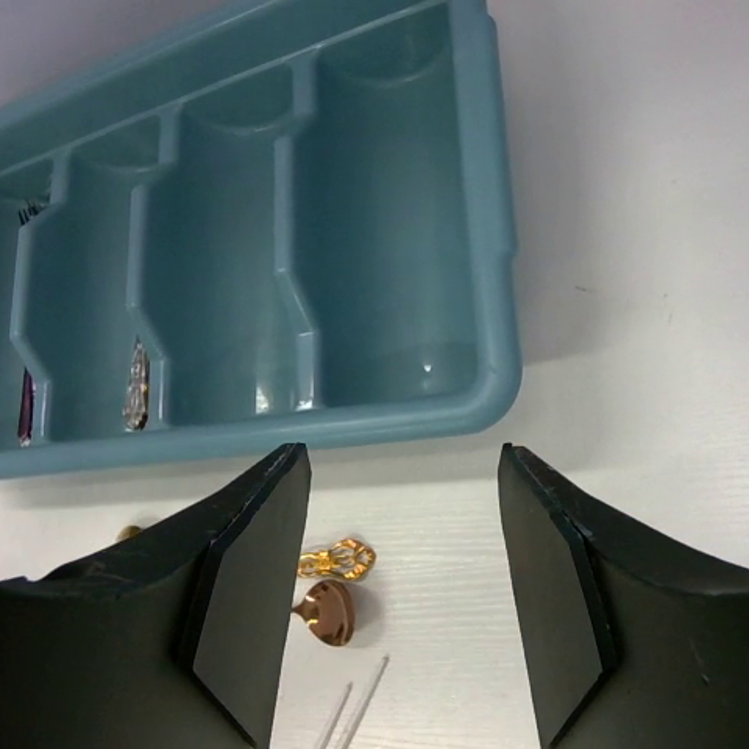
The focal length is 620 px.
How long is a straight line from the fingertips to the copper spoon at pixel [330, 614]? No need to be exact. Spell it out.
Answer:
twenty-six centimetres
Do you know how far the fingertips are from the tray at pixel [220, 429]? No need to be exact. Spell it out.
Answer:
twenty-two centimetres
